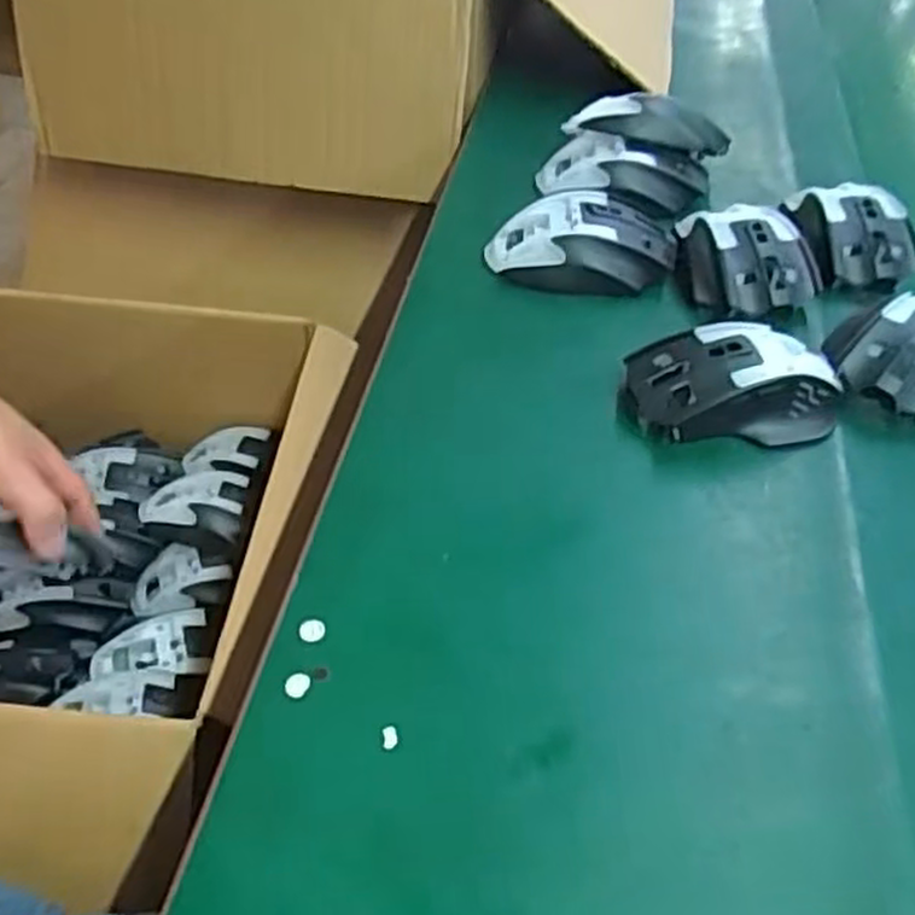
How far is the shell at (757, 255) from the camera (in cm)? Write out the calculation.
Edges: (675, 269), (818, 269)
Real size ≈ 8.8 cm
Size in pixels = 818 - 675 = 143 px
Focal length ≈ 910 px
Distance = focal length · real size / size in pixels = 910 · 8.8 / 143 = 56.0 cm
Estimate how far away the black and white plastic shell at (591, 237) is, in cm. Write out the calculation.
Edges: (484, 247), (675, 255)
Real size ≈ 12.0 cm
Size in pixels = √((675 - 484)² + (255 - 247)²) = 191 px
Distance = focal length · real size / size in pixels = 910 · 12.0 / 191 = 57.2 cm
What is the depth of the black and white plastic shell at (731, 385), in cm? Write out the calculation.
Edges: (623, 377), (843, 389)
Real size ≈ 11.6 cm
Size in pixels = √((843 - 623)² + (389 - 377)²) = 220 px
Distance = focal length · real size / size in pixels = 910 · 11.6 / 220 = 48.0 cm
